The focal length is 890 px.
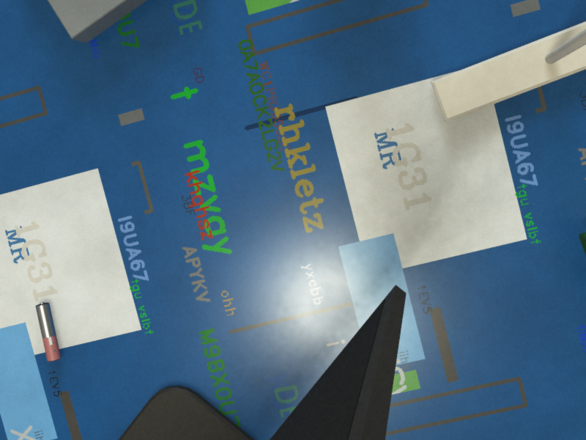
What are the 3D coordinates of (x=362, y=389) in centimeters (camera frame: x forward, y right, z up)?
(33.3, 2.6, -6.4)

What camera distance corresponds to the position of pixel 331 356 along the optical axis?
25.87 inches

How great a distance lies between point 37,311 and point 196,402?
141 mm

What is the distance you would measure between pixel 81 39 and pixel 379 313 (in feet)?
1.043

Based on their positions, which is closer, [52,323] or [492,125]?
[492,125]

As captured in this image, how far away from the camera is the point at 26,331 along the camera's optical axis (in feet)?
2.271

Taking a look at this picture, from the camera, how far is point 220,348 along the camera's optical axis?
67.0 cm

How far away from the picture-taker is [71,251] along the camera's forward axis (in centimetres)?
68.0

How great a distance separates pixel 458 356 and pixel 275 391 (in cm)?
13.8

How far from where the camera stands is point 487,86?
0.610m

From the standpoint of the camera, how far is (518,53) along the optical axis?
1.985 ft

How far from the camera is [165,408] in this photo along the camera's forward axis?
2.199 ft

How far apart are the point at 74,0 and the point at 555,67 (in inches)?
13.36

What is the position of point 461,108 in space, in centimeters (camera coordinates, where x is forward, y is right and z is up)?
(61.4, 11.7, 7.7)

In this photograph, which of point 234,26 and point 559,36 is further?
point 234,26

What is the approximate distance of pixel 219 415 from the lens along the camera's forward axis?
66.6 centimetres

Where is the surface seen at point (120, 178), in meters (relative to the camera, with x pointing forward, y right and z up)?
(0.669, -0.130, 0.031)

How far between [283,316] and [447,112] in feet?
0.625

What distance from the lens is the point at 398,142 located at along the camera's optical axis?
2.083 ft

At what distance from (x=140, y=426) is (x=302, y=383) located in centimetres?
12.8

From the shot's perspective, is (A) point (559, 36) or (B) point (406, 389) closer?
(A) point (559, 36)
